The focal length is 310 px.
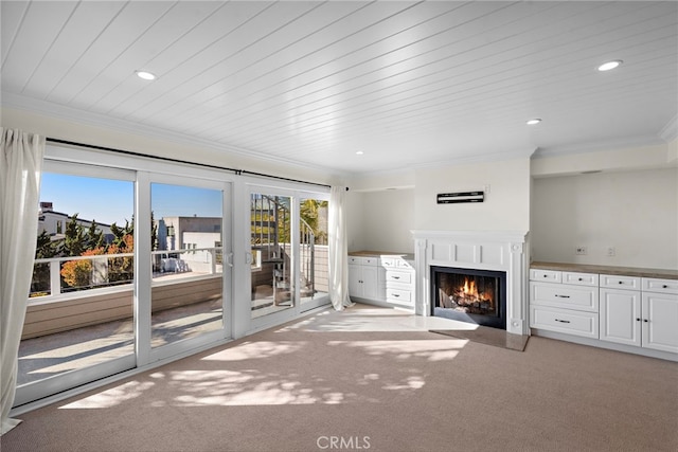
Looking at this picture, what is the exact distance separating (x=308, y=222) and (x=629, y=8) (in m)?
4.51

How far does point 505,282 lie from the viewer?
423cm

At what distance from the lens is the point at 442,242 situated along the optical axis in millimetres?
4727

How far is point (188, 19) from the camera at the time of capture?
144 cm

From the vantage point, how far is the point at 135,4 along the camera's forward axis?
1.35m

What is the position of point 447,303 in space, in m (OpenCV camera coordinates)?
(1.69, 1.20, 4.84)

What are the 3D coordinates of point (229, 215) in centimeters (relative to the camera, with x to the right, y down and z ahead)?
(-137, -13, 389)

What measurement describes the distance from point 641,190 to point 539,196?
1076 mm

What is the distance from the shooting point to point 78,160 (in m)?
2.65

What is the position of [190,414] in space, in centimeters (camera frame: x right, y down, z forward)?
(-113, 143, 236)

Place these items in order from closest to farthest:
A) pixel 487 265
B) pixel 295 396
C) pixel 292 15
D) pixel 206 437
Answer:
pixel 292 15
pixel 206 437
pixel 295 396
pixel 487 265

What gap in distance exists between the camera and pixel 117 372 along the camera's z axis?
9.71 ft

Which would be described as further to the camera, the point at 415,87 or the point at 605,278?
the point at 605,278

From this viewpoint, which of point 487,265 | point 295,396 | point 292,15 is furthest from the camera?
point 487,265

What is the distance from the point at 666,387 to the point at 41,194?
5.70 meters

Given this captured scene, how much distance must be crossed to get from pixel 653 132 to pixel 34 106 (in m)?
5.71

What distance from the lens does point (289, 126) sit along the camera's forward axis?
121 inches

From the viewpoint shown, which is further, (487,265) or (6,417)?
(487,265)

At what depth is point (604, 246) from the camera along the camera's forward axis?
13.5ft

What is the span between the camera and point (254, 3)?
52.8 inches

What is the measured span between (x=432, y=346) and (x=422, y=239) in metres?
1.74

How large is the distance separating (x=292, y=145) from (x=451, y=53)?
7.77 feet

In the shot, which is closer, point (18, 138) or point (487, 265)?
point (18, 138)
